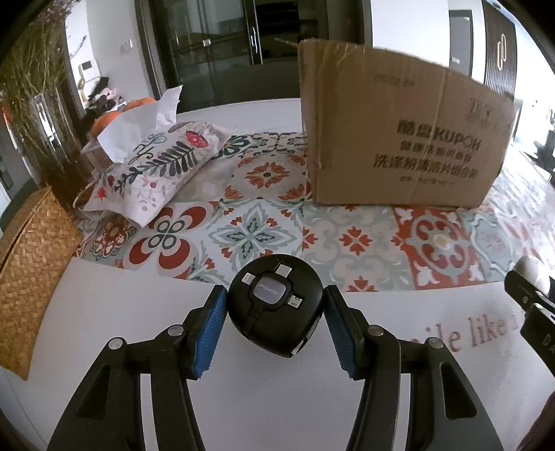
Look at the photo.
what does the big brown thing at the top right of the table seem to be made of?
cardboard
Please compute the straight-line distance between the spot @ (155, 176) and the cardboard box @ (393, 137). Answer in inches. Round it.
approx 9 inches
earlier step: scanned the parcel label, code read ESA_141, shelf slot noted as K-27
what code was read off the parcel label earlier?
ESA_141
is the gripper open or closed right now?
i can't tell, because no gripper fingers or jaws are clearly visible.
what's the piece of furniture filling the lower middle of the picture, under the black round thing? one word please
table
